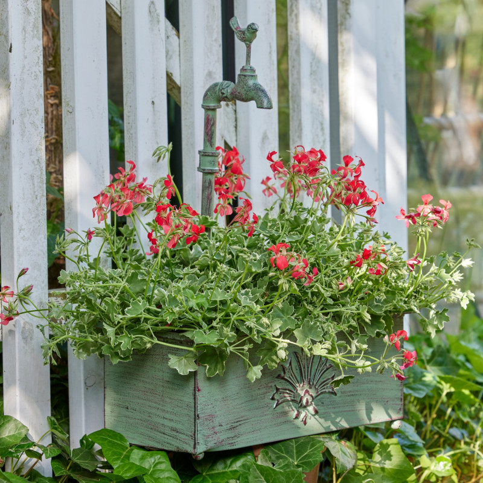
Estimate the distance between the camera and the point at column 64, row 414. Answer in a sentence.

The z-distance from the camera to the point at column 64, row 414 is 1.59 m.

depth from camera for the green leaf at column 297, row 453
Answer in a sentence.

The distance from the camera to the green leaf at column 297, row 453 comes out to 1.43 m.

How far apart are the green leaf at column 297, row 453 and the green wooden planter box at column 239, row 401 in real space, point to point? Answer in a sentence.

The segment joining the green leaf at column 297, row 453 and the green wooden planter box at column 239, row 401 has a length of 0.15 m.

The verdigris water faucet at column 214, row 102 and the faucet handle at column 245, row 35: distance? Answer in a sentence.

From the verdigris water faucet at column 214, row 102 to the faucet handle at column 245, row 35 it is 0.14 m.

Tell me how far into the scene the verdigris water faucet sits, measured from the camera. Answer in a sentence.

From where the picture was taken, the verdigris water faucet is about 1.52 m away.

